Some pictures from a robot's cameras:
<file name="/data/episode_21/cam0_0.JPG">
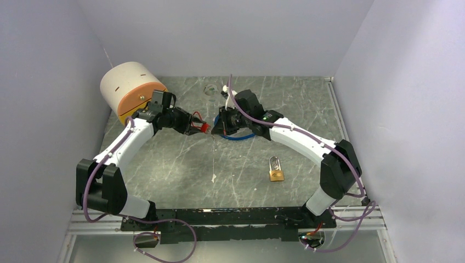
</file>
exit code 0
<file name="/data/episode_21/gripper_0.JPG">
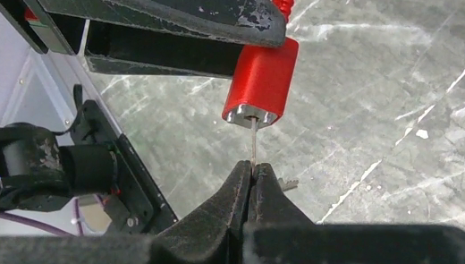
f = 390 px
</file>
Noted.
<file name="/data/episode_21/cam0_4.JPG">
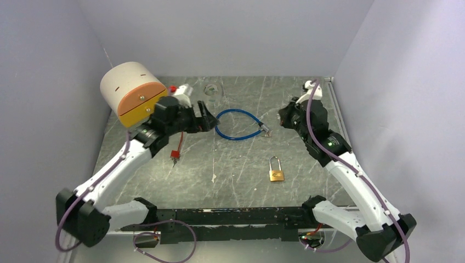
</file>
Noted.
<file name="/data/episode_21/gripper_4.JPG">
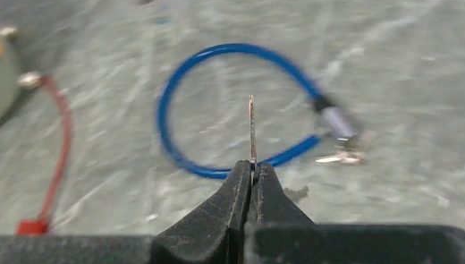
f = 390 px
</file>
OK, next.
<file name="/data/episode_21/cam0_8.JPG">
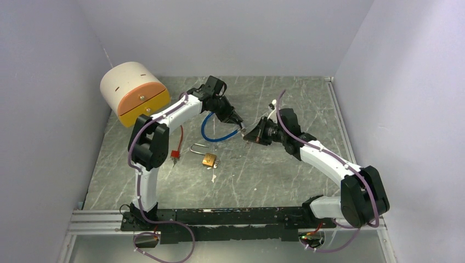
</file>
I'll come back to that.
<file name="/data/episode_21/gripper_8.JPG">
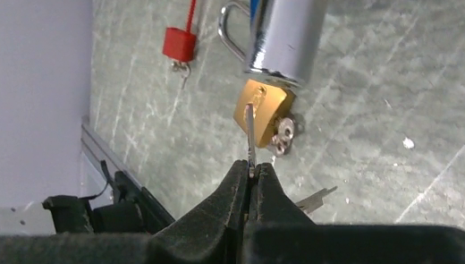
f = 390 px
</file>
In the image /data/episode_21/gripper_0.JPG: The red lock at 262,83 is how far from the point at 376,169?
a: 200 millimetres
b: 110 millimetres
a
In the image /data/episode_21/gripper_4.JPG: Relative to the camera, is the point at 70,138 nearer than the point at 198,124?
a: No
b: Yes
a
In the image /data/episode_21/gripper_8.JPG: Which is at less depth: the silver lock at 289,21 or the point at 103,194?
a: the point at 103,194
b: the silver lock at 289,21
b
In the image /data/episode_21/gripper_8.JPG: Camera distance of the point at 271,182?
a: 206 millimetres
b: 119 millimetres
b
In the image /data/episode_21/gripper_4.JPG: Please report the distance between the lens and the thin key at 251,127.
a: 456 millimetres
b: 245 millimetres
a
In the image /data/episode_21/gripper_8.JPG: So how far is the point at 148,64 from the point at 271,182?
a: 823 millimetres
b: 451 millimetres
b
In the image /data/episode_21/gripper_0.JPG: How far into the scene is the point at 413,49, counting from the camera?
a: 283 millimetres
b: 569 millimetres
a
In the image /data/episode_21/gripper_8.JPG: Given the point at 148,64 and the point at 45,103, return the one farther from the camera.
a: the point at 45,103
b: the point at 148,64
a
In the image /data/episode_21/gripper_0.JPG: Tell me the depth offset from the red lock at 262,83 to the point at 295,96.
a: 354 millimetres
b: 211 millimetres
b
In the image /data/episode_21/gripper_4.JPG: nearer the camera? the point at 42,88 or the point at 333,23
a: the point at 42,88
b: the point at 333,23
b
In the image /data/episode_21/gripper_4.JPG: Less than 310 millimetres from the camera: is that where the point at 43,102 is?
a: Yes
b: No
b
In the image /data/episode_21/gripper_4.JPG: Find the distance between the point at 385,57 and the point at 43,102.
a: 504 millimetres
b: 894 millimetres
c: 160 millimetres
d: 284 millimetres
a
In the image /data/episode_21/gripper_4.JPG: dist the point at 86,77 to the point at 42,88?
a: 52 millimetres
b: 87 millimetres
b
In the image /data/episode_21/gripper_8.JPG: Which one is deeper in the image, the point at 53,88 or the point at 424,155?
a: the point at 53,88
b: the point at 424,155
a
